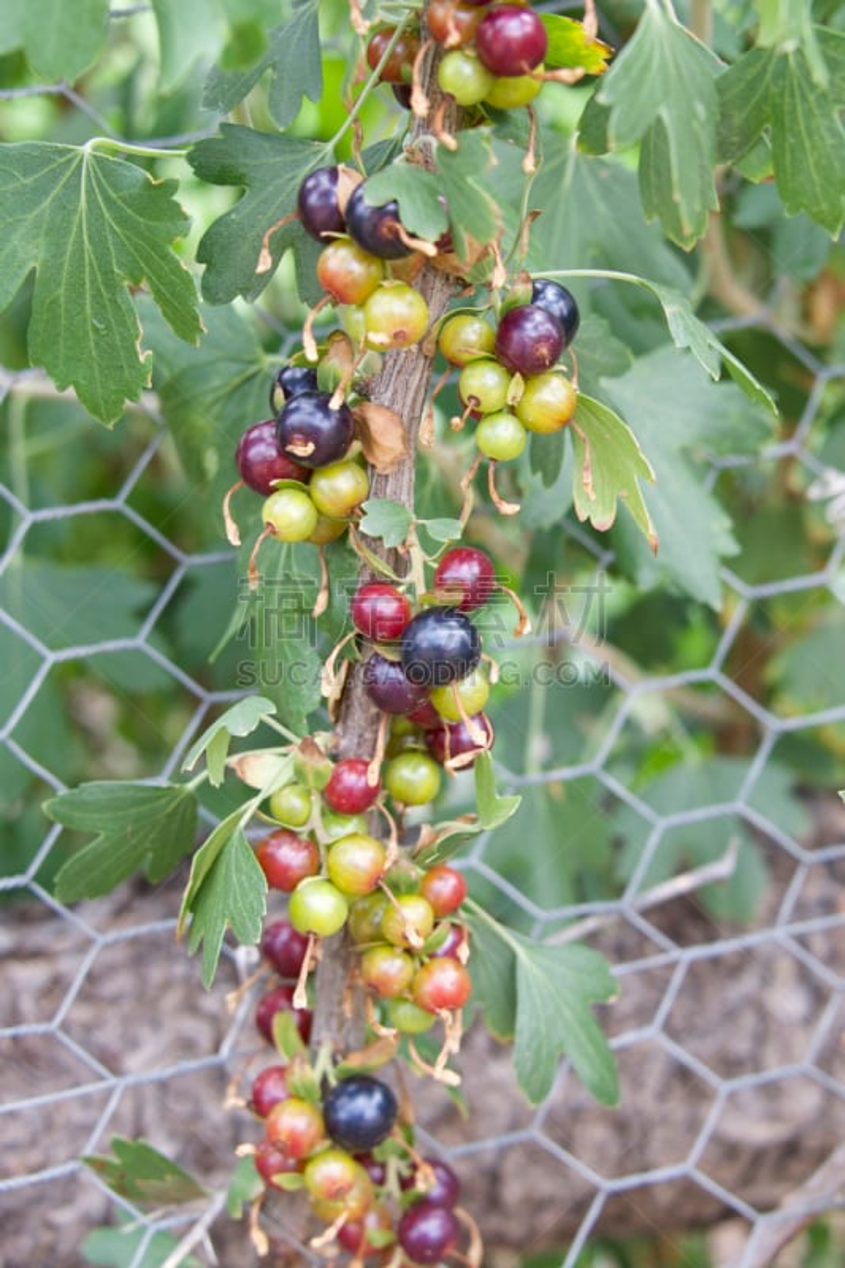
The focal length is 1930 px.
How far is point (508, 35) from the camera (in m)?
0.213
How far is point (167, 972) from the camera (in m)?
0.316
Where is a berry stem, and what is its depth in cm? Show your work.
Pixel: (352, 699)
Edge pixels: (336, 1048), (432, 57)
Apparent size = sqrt((432 - 336)**2 + (1048 - 57)**2) = 996 px
Physical size ~ 12.7 cm
Distance from the camera = focal length * physical size / apparent size = 1930 * 12.7 / 996 = 24.6 cm
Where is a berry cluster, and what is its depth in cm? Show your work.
Pixel: (355, 1165)
Edge pixels: (257, 1075), (447, 1252)
Apparent size = sqrt((447 - 257)**2 + (1252 - 1075)**2) = 260 px
Physical size ~ 3.4 cm
Distance from the camera = focal length * physical size / apparent size = 1930 * 3.4 / 260 = 25.2 cm
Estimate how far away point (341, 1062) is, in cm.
25.4
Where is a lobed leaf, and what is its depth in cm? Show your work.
Pixel: (224, 894)
Edge pixels: (206, 988), (238, 809)
Apparent size = sqrt((238 - 206)**2 + (988 - 809)**2) = 182 px
Physical size ~ 2.2 cm
Distance from the camera = focal length * physical size / apparent size = 1930 * 2.2 / 182 = 23.3 cm
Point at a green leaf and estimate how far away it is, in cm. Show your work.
Pixel: (685, 468)
Edge pixels: (682, 354), (695, 598)
Apparent size = sqrt((695 - 682)**2 + (598 - 354)**2) = 244 px
Physical size ~ 4.0 cm
Distance from the camera = focal length * physical size / apparent size = 1930 * 4.0 / 244 = 31.6 cm
